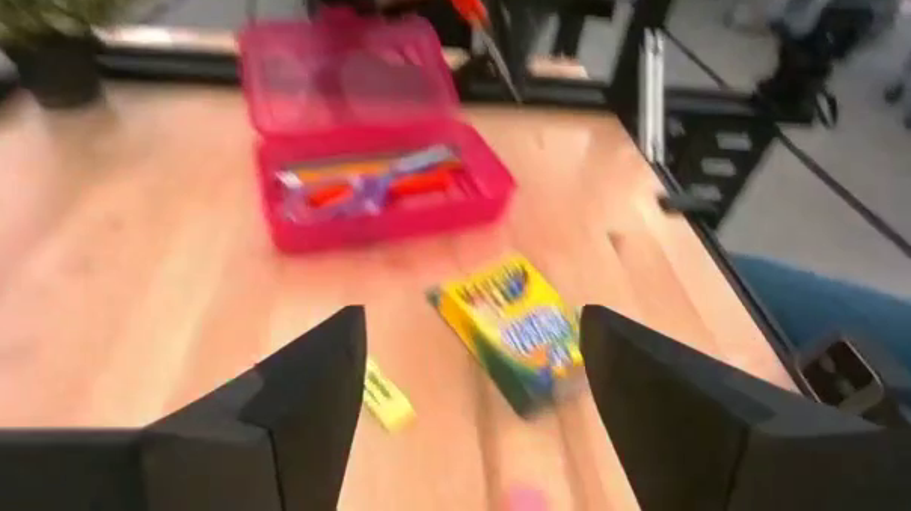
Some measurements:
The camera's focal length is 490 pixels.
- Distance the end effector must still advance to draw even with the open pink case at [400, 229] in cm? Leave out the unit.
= 28.7
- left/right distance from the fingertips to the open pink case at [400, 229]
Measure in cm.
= 3.7 left
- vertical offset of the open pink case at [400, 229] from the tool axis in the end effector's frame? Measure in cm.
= 7.1 down
